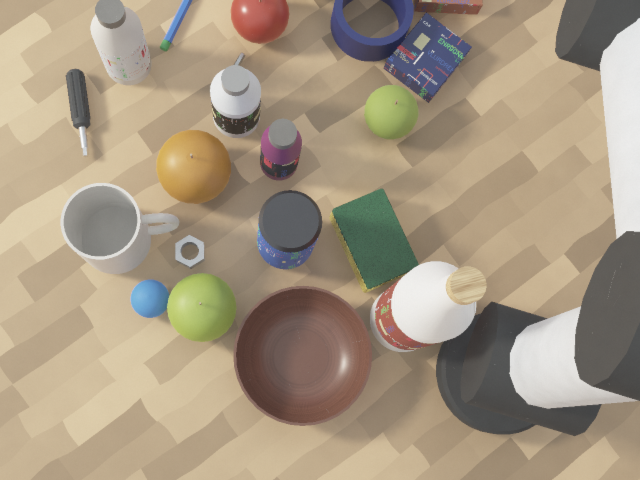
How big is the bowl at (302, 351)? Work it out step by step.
Physical size ≈ 15.1 cm
Endpoints: (302, 286), (302, 425)
Size in the image = 425 - 286 = 139 px
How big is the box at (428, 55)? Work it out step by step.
Physical size ≈ 8.5 cm
Endpoints: (405, 84), (448, 30)
Size in the image = √((448 - 405)² + (84 - 30)²) = 69 px
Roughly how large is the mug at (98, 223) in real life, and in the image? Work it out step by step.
Physical size ≈ 10.4 cm
Endpoints: (65, 206), (148, 249)
Size in the image = √((148 - 65)² + (249 - 206)²) = 93 px
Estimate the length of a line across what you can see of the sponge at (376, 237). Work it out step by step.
Physical size ≈ 7.1 cm
Endpoints: (345, 252), (401, 227)
Size in the image = √((401 - 345)² + (252 - 227)²) = 61 px
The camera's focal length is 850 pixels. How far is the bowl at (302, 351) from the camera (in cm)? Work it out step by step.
Depth = focal length · physical size / size in the image = 850 · 15.1 / 139 = 92.3 cm
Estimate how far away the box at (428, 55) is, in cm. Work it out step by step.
Depth = focal length · physical size / size in the image = 850 · 8.5 / 69 = 104.7 cm
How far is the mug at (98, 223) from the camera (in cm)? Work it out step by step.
Depth = focal length · physical size / size in the image = 850 · 10.4 / 93 = 95.1 cm
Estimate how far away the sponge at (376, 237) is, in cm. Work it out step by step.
Depth = focal length · physical size / size in the image = 850 · 7.1 / 61 = 98.9 cm
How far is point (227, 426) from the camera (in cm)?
94.6
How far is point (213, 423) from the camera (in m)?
0.945
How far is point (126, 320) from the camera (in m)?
0.958
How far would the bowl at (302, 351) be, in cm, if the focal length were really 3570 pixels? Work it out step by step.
Depth = focal length · physical size / size in the image = 3570 · 15.1 / 139 = 387.8 cm
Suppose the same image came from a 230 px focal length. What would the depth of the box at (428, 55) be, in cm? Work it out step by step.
Depth = focal length · physical size / size in the image = 230 · 8.5 / 69 = 28.3 cm
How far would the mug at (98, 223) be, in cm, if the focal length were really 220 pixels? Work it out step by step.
Depth = focal length · physical size / size in the image = 220 · 10.4 / 93 = 24.6 cm
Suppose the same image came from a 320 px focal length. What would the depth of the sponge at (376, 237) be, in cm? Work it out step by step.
Depth = focal length · physical size / size in the image = 320 · 7.1 / 61 = 37.2 cm
